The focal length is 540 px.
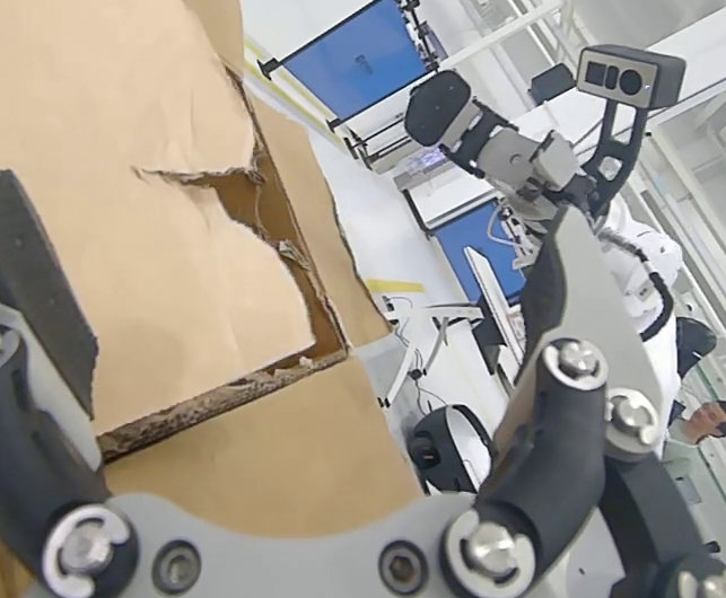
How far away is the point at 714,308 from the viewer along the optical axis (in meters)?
8.157

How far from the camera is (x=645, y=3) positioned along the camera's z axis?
7122 millimetres

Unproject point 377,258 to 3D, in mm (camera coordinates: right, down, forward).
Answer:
(124, -334, 4518)

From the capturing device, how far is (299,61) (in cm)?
365.3

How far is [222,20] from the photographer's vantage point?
1.268 feet

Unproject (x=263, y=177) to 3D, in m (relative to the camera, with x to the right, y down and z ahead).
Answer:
(-0.075, -0.092, 0.404)

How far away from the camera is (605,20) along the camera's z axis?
721.6 centimetres

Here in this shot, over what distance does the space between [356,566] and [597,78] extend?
41.6cm

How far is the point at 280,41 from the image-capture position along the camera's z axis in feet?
10.927

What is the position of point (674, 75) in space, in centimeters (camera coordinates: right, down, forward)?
(21.0, -15.0, 36.2)

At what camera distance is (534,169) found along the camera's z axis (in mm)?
391

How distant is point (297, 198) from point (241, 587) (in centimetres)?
38.7

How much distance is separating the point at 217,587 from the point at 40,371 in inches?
1.60

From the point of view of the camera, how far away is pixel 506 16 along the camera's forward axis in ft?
23.599

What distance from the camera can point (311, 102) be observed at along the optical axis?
14.388ft
